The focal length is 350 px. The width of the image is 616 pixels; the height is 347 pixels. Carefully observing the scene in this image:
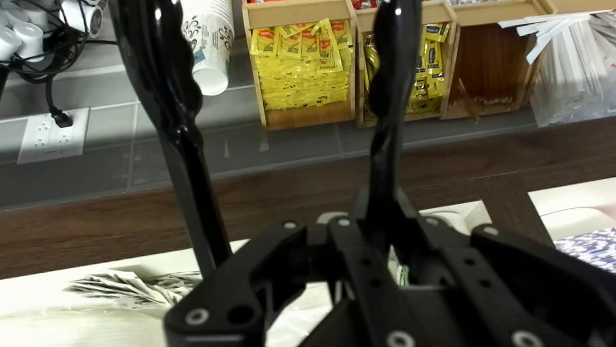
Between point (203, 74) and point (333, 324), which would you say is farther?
point (203, 74)

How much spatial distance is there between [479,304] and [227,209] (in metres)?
0.220

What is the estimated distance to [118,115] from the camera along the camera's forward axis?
0.715 metres

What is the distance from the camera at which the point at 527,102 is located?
683 millimetres

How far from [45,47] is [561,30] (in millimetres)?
860

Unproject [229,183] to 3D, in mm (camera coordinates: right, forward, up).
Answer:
(-65, 284, -7)

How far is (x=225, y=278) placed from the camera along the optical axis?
96 millimetres

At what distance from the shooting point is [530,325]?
0.072 m

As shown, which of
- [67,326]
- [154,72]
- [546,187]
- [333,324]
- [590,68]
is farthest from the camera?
[590,68]

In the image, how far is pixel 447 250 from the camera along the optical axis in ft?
0.337

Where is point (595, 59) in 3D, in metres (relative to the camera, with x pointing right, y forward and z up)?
(0.479, 0.596, 0.195)

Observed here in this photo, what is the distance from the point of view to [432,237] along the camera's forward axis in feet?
0.382

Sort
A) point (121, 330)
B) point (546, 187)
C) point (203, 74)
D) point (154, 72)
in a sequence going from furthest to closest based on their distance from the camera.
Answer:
point (203, 74) → point (121, 330) → point (546, 187) → point (154, 72)

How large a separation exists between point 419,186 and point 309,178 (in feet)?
0.291

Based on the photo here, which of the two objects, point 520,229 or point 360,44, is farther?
point 360,44

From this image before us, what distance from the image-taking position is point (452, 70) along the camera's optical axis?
0.616 meters

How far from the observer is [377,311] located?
0.250 feet

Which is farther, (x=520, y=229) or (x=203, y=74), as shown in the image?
(x=203, y=74)

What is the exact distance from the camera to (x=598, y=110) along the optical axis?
603 millimetres

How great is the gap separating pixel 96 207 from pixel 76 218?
0.016m

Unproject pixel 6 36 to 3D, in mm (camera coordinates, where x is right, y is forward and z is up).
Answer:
(-457, 533, 208)

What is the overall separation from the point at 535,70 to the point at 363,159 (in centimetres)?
51.5

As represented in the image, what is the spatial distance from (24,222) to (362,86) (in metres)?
0.490
